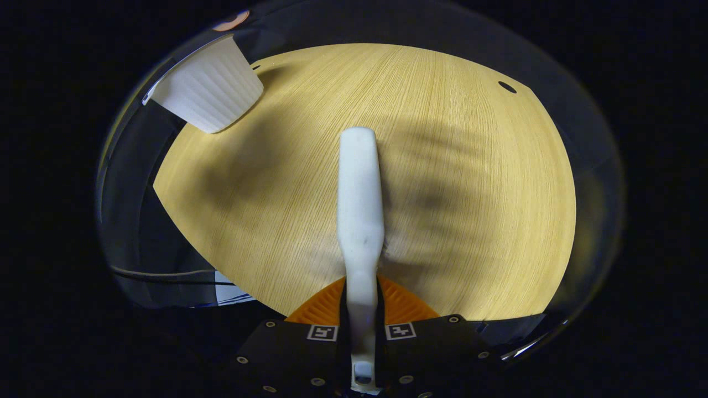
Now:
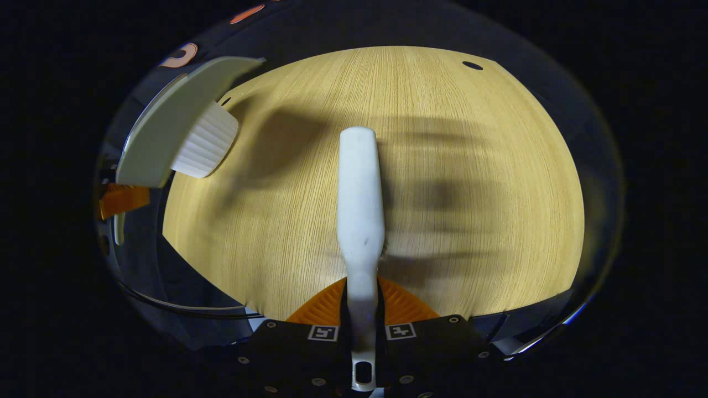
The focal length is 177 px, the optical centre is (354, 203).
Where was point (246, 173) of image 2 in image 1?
[257, 140]
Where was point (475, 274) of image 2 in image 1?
[468, 280]
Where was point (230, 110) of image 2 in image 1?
[258, 75]
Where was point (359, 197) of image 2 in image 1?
moved
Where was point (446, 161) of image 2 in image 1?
[464, 168]
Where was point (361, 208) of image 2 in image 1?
moved
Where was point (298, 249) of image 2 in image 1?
[296, 225]
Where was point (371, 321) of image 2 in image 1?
on the gripper
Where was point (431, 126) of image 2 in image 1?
[456, 133]
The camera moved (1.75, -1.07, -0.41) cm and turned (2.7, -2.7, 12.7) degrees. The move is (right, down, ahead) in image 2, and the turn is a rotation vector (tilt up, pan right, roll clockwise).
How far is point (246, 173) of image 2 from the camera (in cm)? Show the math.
Same point in image 1: (257, 140)
Lens distortion: too large to triangulate
Estimated depth ≈ 23.0 cm
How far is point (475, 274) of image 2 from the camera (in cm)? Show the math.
Same point in image 1: (468, 280)
Lens distortion: too large to triangulate
Estimated depth ≈ 12.7 cm
